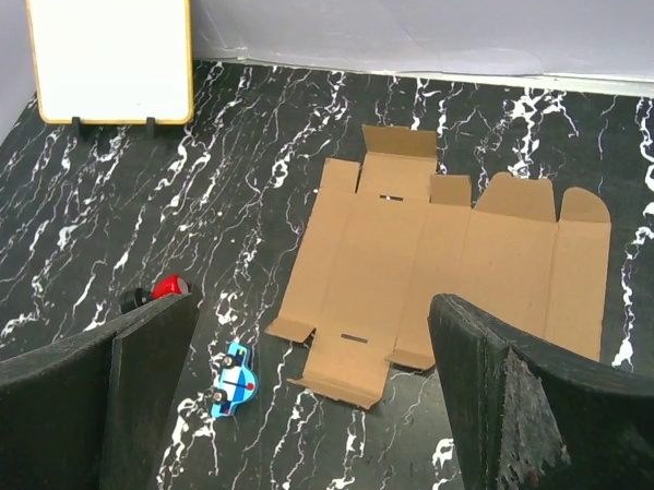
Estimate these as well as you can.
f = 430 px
Input: From the camera, how far is the surface at (369, 362) in centimetres?
Output: 45
Input: From the camera, how far is the surface at (484, 117) in centimetres?
Output: 53
Input: From the camera, how far is the surface at (653, 142) in centimetres?
Output: 46
Input: From the camera, how far is the surface at (97, 385) in centimetres?
Output: 9
Input: From the camera, how far is the surface at (108, 83) in centimetres?
Output: 67
